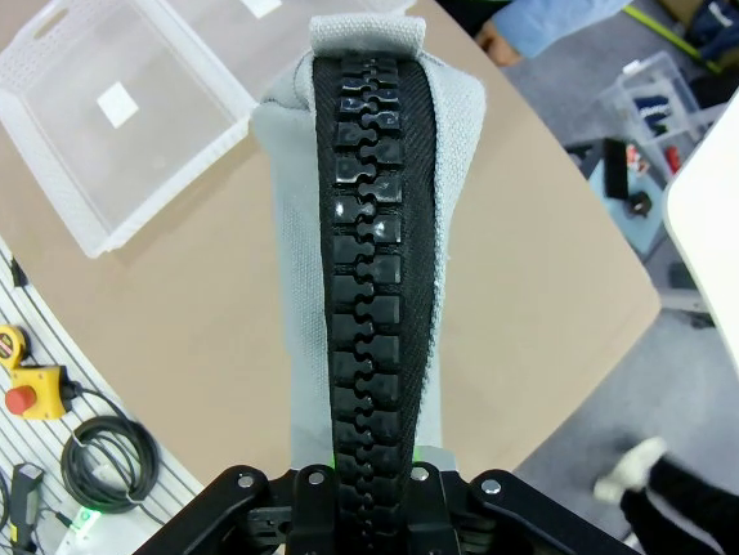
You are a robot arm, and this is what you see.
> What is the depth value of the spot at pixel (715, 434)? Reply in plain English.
The range from the camera to the spot at pixel (715, 434) is 163.4 cm.
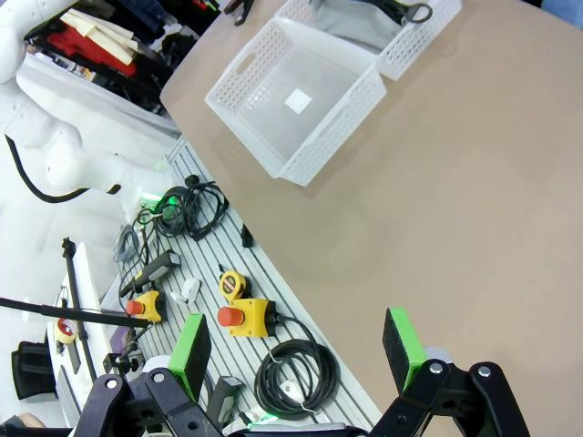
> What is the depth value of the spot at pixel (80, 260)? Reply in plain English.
The range from the camera to the spot at pixel (80, 260) is 109.0 cm.
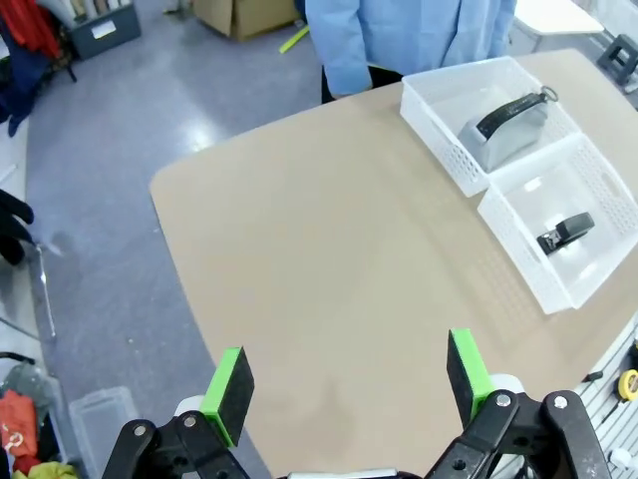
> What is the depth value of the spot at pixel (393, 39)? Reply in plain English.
The range from the camera to the spot at pixel (393, 39) is 62.8 cm.
